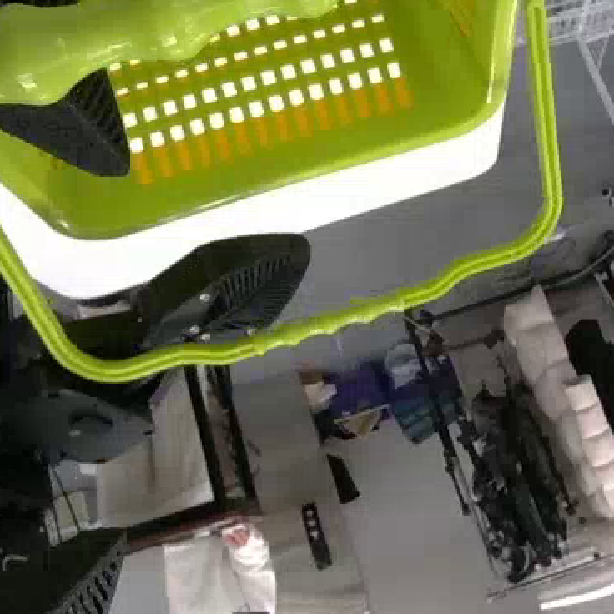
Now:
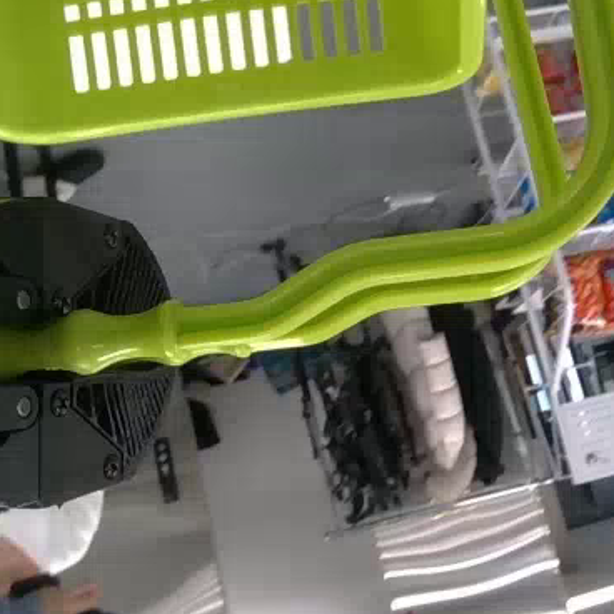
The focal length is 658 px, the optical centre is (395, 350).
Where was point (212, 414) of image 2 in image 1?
[350, 469]
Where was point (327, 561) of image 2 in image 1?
[481, 612]
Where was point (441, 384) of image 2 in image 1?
[593, 430]
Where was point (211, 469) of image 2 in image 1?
[356, 523]
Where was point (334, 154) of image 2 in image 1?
[462, 209]
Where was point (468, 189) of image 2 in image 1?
[600, 220]
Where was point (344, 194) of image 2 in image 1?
[472, 245]
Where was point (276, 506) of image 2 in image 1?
[422, 558]
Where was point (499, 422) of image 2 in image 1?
out of view
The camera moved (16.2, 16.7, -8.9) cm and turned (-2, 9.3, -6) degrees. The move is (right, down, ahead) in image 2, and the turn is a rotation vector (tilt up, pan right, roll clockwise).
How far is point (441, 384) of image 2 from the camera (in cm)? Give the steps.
Same point in image 1: (593, 430)
Lens distortion: small
Without the rotation = (593, 430) rotated by (2, -9.3, 6) degrees = (473, 419)
Disparity in y = 419 - 384 = 35 px
Pixels from centre = 419 - 350 = 69 px
Depth = (focal length * move down - pixels from centre * move ahead) / disparity = (658 * 16.7 - 69 * (-8.9)) / 35 = (10988.6 - (-614.1)) / 35 = 11602.7 / 35 = 331.5 cm
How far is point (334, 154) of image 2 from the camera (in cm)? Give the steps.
Same point in image 1: (462, 209)
Lens distortion: small
Without the rotation = (462, 209) rotated by (2, -9.3, 6) degrees = (371, 188)
Disparity in x = 371 - 334 = 37 px
Pixels from centre = 371 - 395 = -24 px
Depth = (focal length * move right - pixels from centre * move ahead) / disparity = (658 * 16.2 - (-24) * (-8.9)) / 37 = (10659.6 - 213.6) / 37 = 10446 / 37 = 282.3 cm
